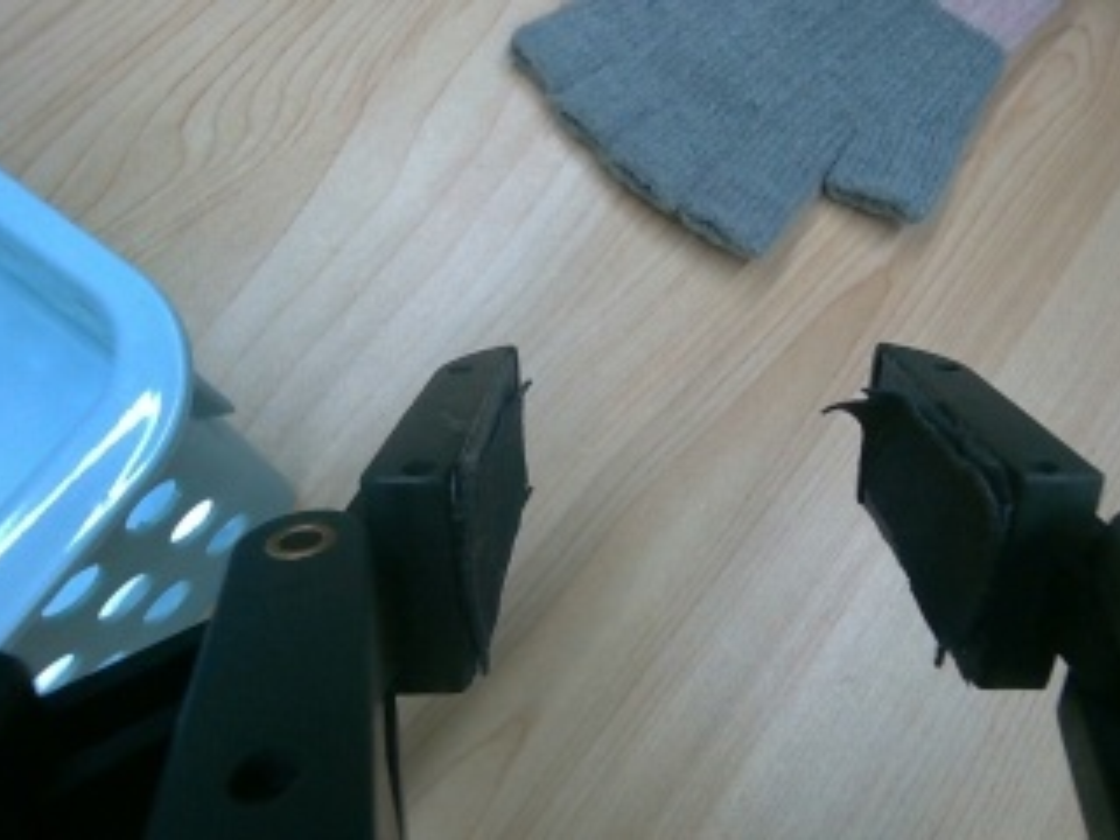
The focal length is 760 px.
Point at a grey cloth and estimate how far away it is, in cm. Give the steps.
Location: (750, 103)
Endpoints: (572, 127), (971, 127)
Span in pixels = 971 - 572 = 399 px
Physical span ≈ 11.0 cm
Distance = focal length · physical span / span in pixels = 760 · 11.0 / 399 = 21.0 cm
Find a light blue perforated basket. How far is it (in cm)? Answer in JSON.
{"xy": [85, 484], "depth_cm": 8.2}
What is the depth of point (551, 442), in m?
0.176
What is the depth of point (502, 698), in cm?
15.8
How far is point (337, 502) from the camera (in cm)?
16.6
